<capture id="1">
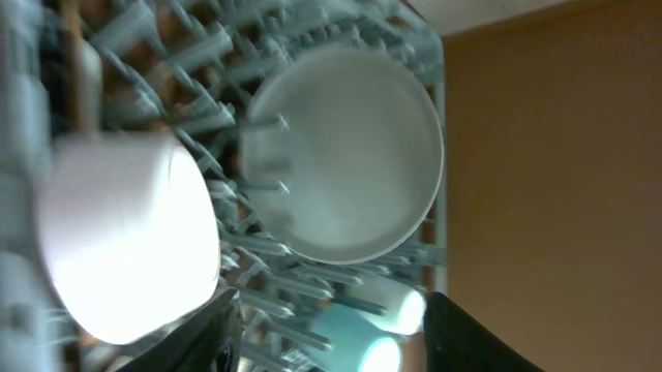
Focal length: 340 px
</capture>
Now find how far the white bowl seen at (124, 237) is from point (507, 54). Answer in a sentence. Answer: Between point (507, 54) and the white bowl seen at (124, 237), the distance is 0.605 m.
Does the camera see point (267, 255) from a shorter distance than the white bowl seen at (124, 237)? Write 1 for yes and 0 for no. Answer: 0
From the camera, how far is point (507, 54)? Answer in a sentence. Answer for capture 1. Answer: Relative to the camera, point (507, 54) sits at a depth of 0.552 m.
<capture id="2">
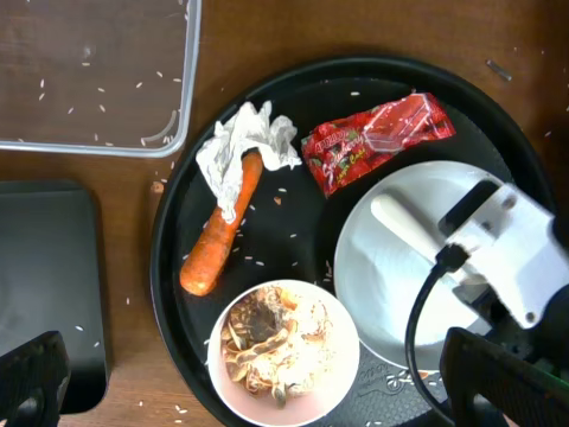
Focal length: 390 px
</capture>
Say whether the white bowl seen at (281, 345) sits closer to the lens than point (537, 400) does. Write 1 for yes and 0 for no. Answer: 0
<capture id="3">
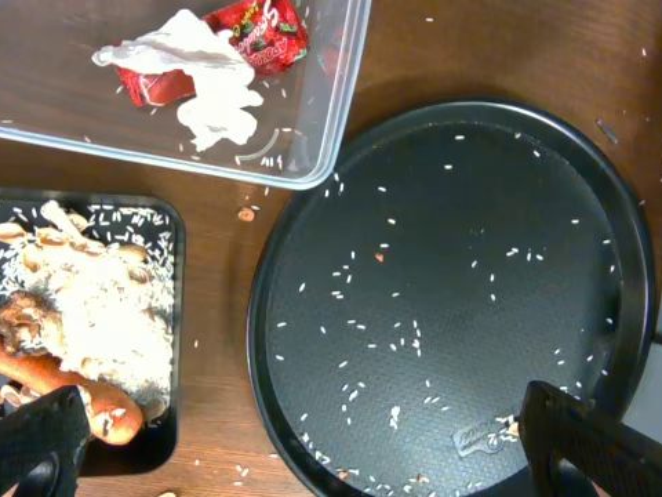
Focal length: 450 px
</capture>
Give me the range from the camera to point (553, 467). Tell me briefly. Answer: The photo places point (553, 467) at a depth of 0.086 m.
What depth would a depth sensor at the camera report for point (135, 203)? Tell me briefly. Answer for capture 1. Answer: Looking through the camera, point (135, 203) is about 0.176 m away.
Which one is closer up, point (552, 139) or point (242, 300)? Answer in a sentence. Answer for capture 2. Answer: When point (552, 139) and point (242, 300) are compared by distance to the camera, the closer is point (242, 300).
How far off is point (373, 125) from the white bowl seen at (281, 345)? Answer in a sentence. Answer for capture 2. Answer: Measured in 3D, the distance from the white bowl seen at (281, 345) to point (373, 125) is 0.204 m.
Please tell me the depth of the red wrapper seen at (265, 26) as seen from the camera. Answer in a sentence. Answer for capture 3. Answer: The distance between the lens and the red wrapper seen at (265, 26) is 0.304 m.
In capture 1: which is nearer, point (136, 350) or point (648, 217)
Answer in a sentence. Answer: Between point (136, 350) and point (648, 217), the one more in the foreground is point (136, 350).
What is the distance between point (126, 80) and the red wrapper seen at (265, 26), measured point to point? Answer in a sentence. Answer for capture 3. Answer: Measured in 3D, the distance from point (126, 80) to the red wrapper seen at (265, 26) is 0.101 m.
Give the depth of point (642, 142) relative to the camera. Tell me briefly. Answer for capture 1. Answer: The depth of point (642, 142) is 0.435 m.
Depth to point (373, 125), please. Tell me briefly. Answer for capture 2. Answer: The z-distance from the camera to point (373, 125) is 0.339 m.
